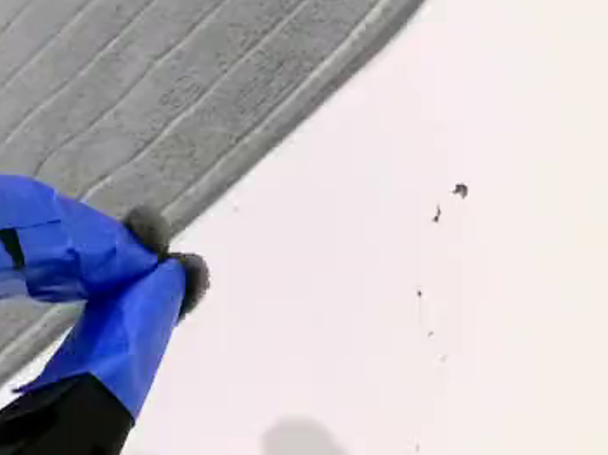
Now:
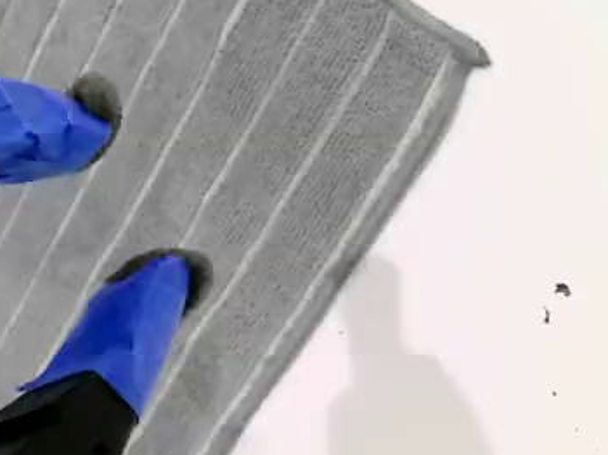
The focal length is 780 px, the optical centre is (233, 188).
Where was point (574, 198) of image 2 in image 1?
[499, 105]
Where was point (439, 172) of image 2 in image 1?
[383, 67]
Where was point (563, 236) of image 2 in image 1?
[478, 139]
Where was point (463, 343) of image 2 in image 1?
[352, 226]
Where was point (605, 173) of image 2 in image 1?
[534, 87]
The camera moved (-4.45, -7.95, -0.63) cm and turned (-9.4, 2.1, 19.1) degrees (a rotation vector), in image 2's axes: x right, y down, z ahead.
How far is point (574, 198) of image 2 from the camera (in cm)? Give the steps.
Same point in image 1: (499, 105)
Lens distortion: small
Corrected for the turn = (499, 105) rotated by (9.4, -2.1, -19.1) degrees = (414, -105)
Parallax in y = -105 - 198 = -303 px
Pixels from centre = -105 - 188 = -293 px
Depth = (focal length * move down - pixels from centre * move ahead) / parallax = (780 * (-7.95) - (-293) * (-0.63)) / (-303) = (-6201 - 184.59) / (-303) = -6385.59 / (-303) = 21.1 cm
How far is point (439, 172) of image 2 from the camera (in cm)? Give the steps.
Same point in image 1: (383, 67)
Lens distortion: small
Corrected for the turn = (383, 67) rotated by (9.4, -2.1, -19.1) degrees = (289, -106)
Parallax in y = -106 - 172 = -278 px
Pixels from centre = -106 - 188 = -294 px
Depth = (focal length * move down - pixels from centre * move ahead) / parallax = (780 * (-7.95) - (-294) * (-0.63)) / (-278) = (-6201 - 185.22) / (-278) = -6386.22 / (-278) = 23.0 cm
